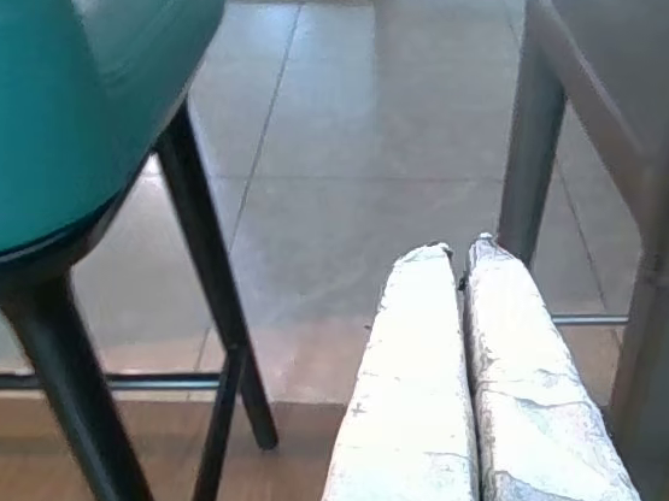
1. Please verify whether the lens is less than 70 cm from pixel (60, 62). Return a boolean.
true
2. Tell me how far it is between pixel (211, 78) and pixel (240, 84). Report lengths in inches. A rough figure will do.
approx. 3 in
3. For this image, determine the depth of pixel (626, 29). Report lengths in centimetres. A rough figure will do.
approx. 54 cm
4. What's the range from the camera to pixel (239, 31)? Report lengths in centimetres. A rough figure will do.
approx. 220 cm
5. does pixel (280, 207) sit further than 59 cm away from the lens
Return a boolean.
true
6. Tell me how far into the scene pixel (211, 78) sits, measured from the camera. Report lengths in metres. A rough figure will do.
approx. 1.94 m
